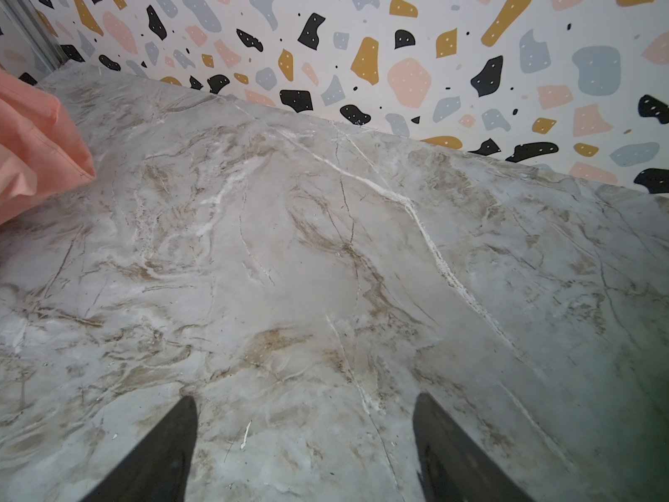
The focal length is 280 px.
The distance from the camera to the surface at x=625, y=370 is 0.274 m.
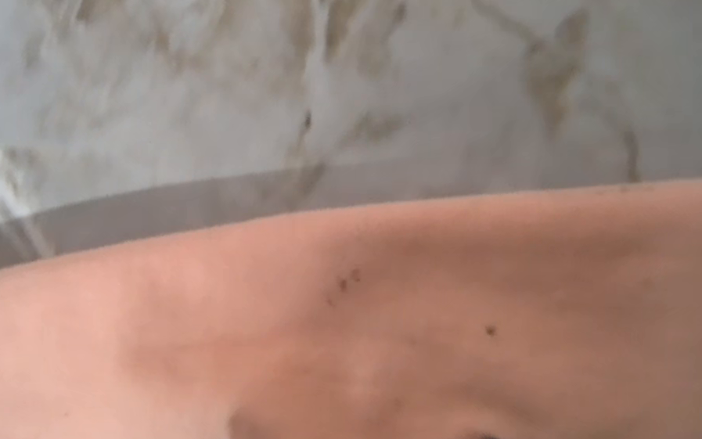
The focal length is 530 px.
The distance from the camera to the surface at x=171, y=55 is 0.126 m.
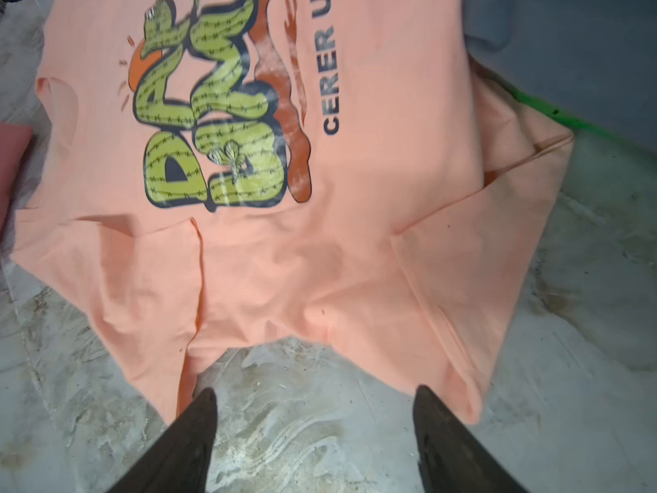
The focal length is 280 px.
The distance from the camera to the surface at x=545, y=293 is 0.197 m.
